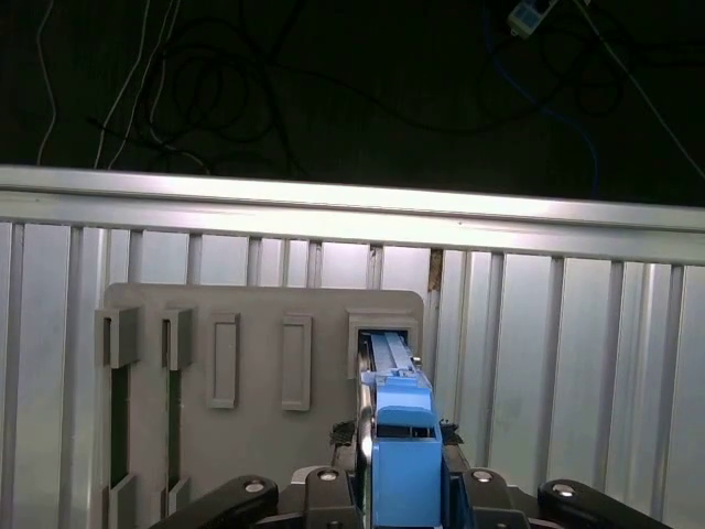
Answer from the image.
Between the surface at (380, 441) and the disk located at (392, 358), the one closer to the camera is the surface at (380, 441).
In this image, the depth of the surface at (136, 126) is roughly 1.124m.
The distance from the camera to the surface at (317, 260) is 0.288m.
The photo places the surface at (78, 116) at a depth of 1.129m.
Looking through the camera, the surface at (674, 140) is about 1.099m away.
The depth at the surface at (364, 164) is 1.110m.
